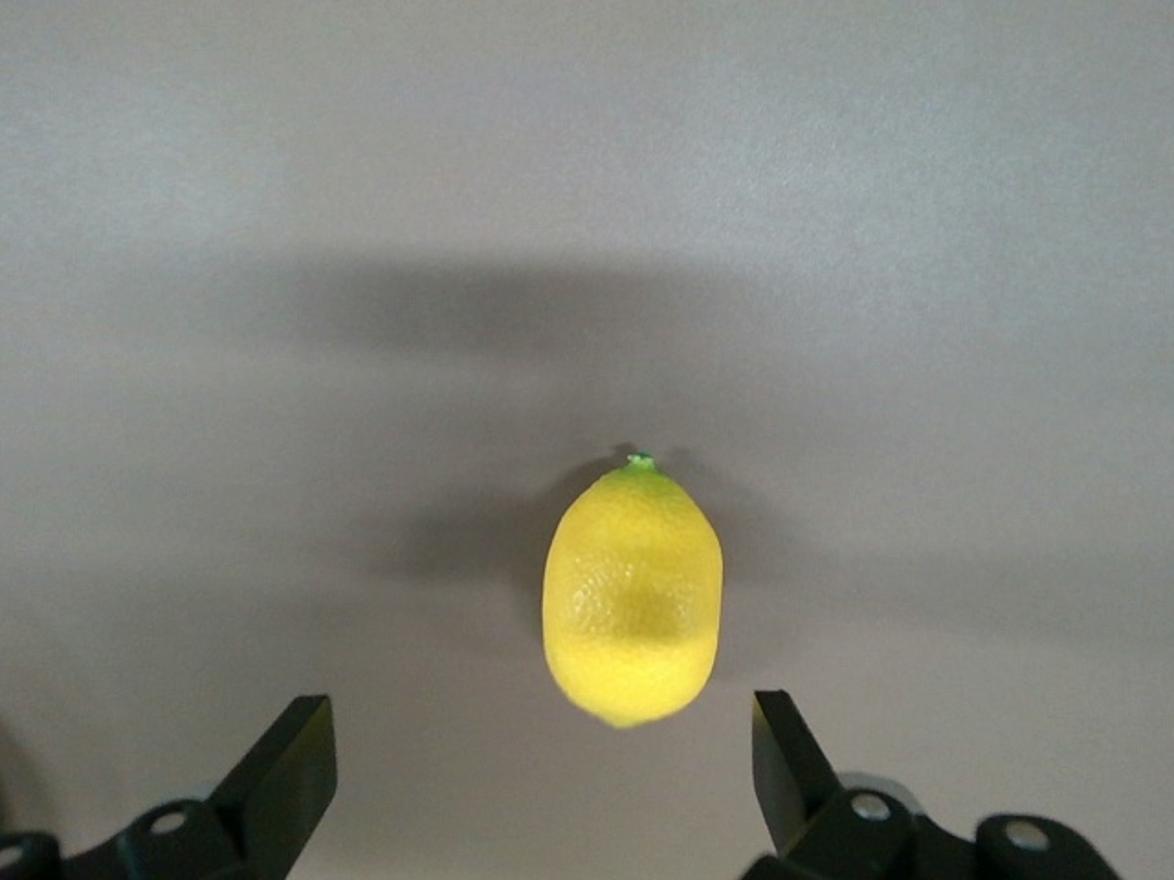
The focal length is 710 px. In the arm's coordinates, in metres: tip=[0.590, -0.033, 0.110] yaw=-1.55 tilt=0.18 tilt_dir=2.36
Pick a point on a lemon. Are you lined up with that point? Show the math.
Lemon: at (633, 563)
Where the gripper would land: (584, 575)
Gap right in the image ~ 0.016 m
Gap up in the image ~ 0.004 m
Image right, in the arm's axes = (cos(yaw), sin(yaw)) = (cos(-1.55), sin(-1.55)) = (0.021, -1.000)
Image up, in the arm's axes = (-sin(yaw), cos(yaw)) = (1.000, 0.021)
Move = gap right * image right + gap up * image up = 0.016 * (0.021, -1.000) + 0.004 * (1.000, 0.021) = (0.004, -0.016) m
New position = tip + move = (0.590, -0.033) + (0.004, -0.016) = (0.594, -0.049) m
Length of the move = sqrt(0.004**2 + (-0.016)**2) = 0.016 m
Lined up (within 0.02 m)? 0.016 < 0.02, so yes
